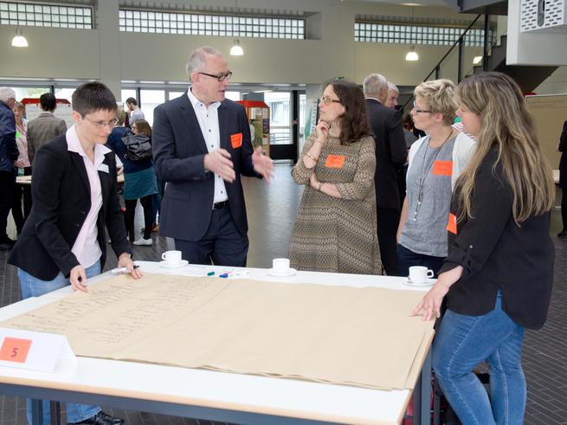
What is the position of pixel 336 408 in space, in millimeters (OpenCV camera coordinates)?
(111, 415, 1273)

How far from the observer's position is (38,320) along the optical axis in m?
1.81

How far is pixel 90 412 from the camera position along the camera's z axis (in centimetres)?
247

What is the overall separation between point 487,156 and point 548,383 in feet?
6.55

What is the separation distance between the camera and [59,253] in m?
2.17

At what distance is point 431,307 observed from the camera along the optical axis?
187 centimetres

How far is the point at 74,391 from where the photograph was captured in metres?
1.42

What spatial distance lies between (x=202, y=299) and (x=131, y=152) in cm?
494

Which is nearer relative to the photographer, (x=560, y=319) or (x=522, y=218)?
(x=522, y=218)

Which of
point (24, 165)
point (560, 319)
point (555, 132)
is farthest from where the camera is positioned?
point (555, 132)

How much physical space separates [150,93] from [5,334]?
16.4 metres

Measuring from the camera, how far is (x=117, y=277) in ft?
7.70

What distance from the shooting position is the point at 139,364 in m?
1.50

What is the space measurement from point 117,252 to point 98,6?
46.3 ft

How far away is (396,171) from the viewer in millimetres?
4352

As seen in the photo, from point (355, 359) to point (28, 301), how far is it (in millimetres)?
1165

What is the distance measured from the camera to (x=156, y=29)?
16078 mm

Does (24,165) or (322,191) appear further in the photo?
(24,165)

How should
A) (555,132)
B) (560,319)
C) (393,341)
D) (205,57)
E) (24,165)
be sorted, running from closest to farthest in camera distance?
(393,341), (205,57), (560,319), (24,165), (555,132)

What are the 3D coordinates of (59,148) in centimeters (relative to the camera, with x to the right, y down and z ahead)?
(-82, -23, 221)

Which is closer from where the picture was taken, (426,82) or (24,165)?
(426,82)

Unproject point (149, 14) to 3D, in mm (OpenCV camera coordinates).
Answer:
(-3537, -5225, 15898)

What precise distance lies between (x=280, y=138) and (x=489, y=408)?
18.4 m
